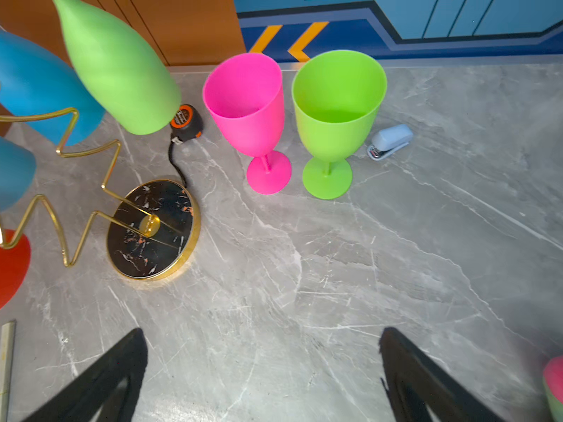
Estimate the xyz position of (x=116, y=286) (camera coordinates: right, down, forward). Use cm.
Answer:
(-26.1, 11.1, 35.7)

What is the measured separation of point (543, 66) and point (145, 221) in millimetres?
656

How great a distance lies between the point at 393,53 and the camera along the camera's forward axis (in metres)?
0.449

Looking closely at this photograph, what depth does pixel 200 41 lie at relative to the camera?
0.477m

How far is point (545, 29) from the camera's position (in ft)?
1.281

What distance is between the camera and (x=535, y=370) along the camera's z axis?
0.271 meters

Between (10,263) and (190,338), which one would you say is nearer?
(10,263)

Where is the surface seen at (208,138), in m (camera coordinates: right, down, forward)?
(-0.137, -0.126, 0.429)

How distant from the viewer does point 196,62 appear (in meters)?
0.526

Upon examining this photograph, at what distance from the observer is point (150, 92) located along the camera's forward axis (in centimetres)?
23.4

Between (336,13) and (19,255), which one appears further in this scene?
(336,13)

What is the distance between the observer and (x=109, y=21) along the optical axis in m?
0.197

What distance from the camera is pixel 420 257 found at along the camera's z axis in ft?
1.047

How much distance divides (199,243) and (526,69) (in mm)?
566

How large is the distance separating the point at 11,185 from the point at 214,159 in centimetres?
25.6

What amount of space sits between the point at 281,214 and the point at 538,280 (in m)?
0.311

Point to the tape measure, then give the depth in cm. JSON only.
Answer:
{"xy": [186, 121], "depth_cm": 40.2}

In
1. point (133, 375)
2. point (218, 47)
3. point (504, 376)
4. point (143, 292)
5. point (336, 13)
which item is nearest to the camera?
point (133, 375)
